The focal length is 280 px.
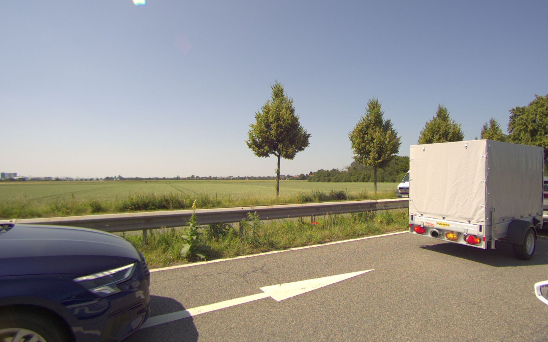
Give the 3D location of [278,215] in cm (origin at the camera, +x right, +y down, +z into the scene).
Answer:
(5, 94, 656)

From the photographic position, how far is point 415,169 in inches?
222

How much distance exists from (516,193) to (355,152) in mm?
24878

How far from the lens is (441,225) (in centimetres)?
526

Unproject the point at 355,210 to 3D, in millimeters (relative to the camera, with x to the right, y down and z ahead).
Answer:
(2470, 1132, 8770)

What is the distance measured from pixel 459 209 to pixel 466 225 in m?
0.29

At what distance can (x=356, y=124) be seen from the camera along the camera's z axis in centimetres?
3010

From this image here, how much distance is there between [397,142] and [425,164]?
86.9 feet

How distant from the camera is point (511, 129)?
5567 cm

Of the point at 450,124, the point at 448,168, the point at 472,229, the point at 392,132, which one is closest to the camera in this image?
the point at 472,229

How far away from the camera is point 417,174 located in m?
5.60

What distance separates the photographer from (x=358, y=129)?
98.6 feet

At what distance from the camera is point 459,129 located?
35.6m

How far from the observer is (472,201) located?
4.78 m

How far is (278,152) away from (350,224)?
57.2 feet

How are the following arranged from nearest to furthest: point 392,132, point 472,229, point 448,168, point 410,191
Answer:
point 472,229, point 448,168, point 410,191, point 392,132

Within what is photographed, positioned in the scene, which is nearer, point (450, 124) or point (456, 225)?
point (456, 225)

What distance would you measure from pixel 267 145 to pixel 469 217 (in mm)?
19091

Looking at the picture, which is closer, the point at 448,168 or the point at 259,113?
the point at 448,168

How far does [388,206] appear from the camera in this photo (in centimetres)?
859

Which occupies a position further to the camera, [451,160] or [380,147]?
[380,147]

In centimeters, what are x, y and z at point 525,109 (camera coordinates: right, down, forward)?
(4805, -1192, 5423)

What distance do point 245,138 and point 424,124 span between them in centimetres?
2700
